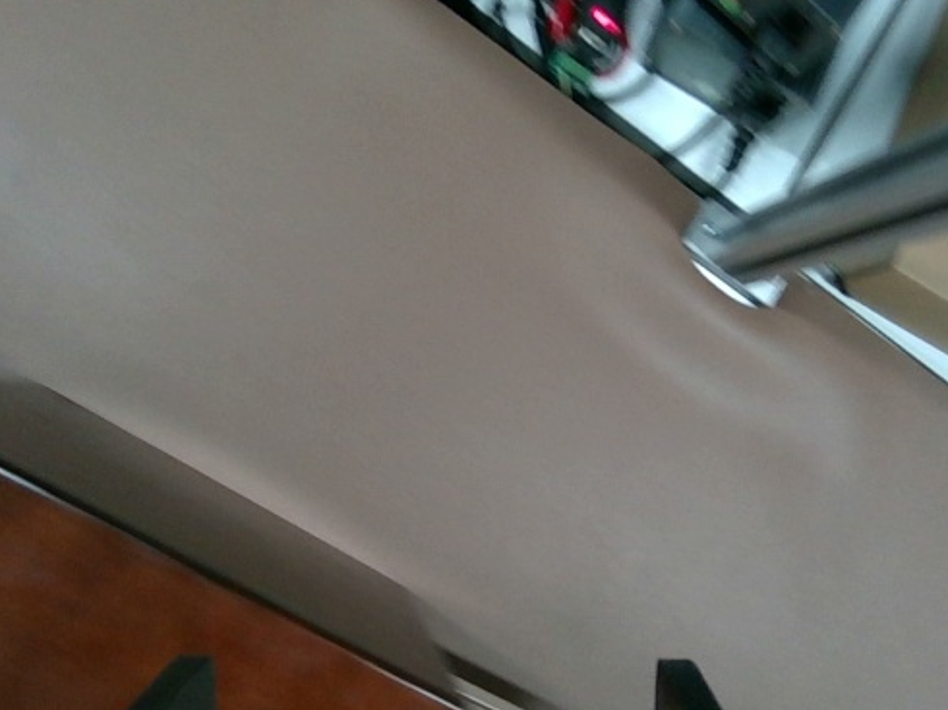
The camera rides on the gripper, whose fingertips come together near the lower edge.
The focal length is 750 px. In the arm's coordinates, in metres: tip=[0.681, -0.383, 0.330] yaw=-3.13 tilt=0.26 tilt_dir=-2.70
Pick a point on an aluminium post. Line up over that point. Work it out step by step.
Aluminium post: at (902, 194)
Going straight down, the gripper lands at: (350, 521)
Offset right in the picture ~ 0.219 m
Offset up in the picture ~ 0.153 m
Picture right, in the arm's axes = (cos(yaw), sin(yaw)) = (cos(-3.13), sin(-3.13)) = (-1.000, -0.012)
Picture up, in the arm's axes = (-sin(yaw), cos(yaw)) = (0.012, -1.000)
Move = offset right * picture right + offset up * picture up = 0.219 * (-1.000, -0.012) + 0.153 * (0.012, -1.000) = (-0.217, -0.156) m
Goal = tip + move = (0.681, -0.383) + (-0.217, -0.156) = (0.464, -0.539) m
Length of the move = sqrt((-0.217)**2 + (-0.156)**2) = 0.267 m
Already lined up (within 0.02 m)? 0.267 >= 0.02, so no
